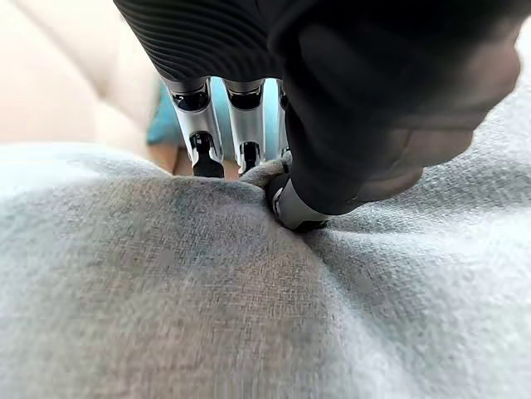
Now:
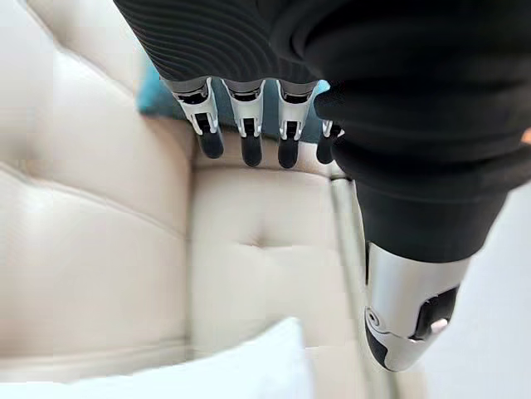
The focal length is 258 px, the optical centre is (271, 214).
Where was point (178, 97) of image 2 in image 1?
on the gripper
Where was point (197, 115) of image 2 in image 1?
on the gripper
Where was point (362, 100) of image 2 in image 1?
on the gripper
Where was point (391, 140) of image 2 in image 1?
on the gripper
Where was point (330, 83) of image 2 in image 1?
on the gripper
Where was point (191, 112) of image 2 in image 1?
on the gripper
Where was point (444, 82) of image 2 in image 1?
on the gripper
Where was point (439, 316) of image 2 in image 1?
on the gripper
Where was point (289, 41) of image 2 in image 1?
on the gripper
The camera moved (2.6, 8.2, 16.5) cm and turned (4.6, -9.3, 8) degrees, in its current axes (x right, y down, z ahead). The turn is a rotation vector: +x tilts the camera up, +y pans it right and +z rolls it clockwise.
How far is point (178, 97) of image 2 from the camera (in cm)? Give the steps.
Match in image 1: it moves with the camera, so can't triangulate
Depth ≈ 13.5 cm
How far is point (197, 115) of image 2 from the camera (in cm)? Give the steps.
Match in image 1: it moves with the camera, so can't triangulate
Depth ≈ 15.4 cm
